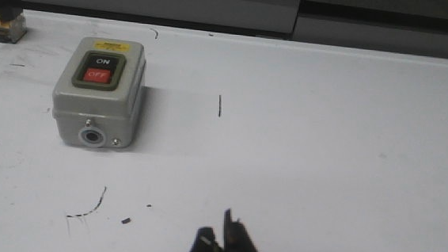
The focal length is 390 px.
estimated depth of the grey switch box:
0.296 m
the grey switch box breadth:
0.071 m
